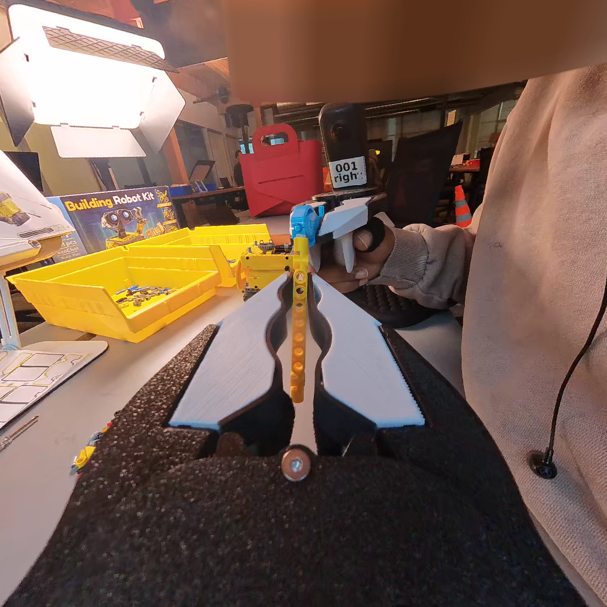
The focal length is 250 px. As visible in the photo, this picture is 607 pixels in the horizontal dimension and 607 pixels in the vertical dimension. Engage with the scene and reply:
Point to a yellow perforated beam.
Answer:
(298, 341)

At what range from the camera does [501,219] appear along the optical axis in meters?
0.218

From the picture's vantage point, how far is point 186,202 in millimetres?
3198

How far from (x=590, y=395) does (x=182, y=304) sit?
0.482 metres

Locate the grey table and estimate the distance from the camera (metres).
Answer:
(98,387), 0.317 metres

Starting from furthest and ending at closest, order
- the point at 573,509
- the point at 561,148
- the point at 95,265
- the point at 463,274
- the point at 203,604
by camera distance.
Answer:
the point at 95,265, the point at 463,274, the point at 561,148, the point at 573,509, the point at 203,604

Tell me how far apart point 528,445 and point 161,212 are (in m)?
0.838

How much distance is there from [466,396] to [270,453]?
0.583 feet

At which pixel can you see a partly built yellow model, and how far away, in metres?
(263, 266), 0.422 metres

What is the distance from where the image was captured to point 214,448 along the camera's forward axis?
60 mm

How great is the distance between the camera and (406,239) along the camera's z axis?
31.2cm

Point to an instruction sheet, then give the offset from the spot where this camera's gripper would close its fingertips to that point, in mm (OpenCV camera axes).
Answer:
(29, 377), offset (-356, 111, 179)

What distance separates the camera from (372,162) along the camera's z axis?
3.005 meters

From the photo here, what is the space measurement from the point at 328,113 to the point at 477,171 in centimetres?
378.0

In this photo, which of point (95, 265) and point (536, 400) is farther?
point (95, 265)

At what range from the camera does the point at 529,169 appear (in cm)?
19.9

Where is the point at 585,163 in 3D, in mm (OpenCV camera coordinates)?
(163, -81, 147)

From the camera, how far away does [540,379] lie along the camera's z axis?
0.528 feet

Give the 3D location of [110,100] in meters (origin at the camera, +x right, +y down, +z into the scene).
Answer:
(-0.414, -0.436, 0.547)

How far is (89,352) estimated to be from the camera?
38.6cm

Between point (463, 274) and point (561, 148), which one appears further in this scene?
point (463, 274)
